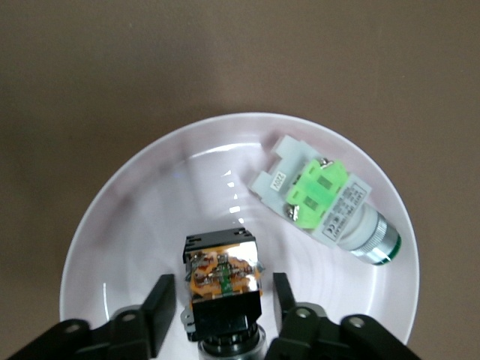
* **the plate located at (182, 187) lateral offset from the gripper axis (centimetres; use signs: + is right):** -2
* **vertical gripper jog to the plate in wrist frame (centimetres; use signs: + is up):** 6
